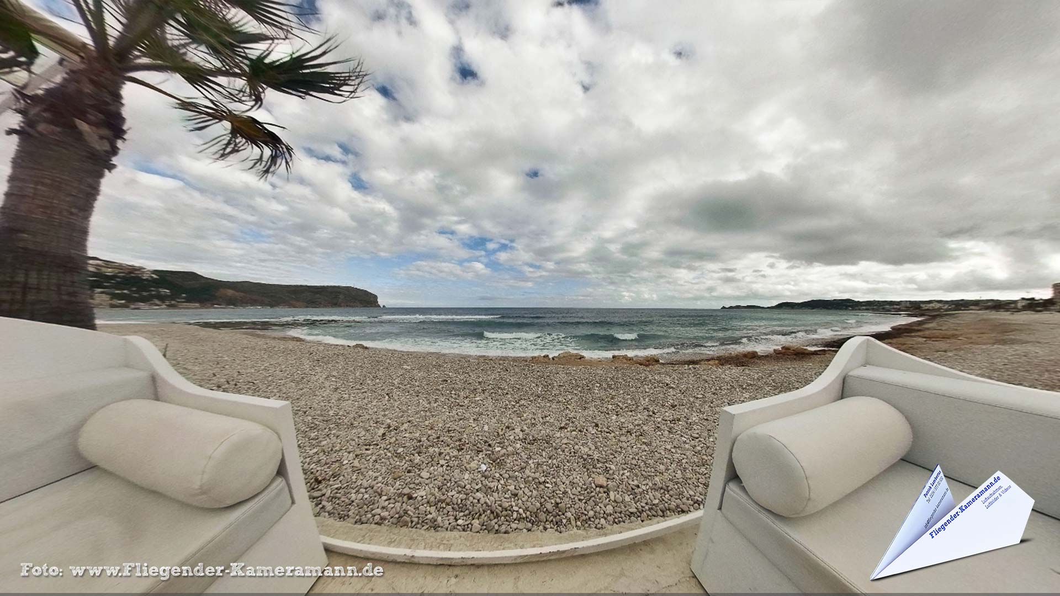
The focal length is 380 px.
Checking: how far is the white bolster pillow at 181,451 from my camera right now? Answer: Approximately 96.6 centimetres
